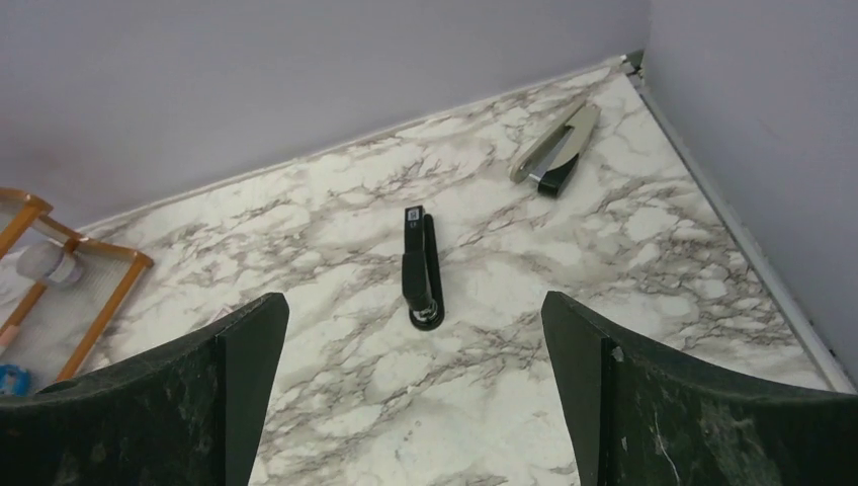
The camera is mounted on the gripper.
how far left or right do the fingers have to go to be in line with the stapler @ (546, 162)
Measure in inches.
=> Right by 6.0 inches
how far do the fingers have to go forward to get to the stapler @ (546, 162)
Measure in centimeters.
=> 35.4 centimeters
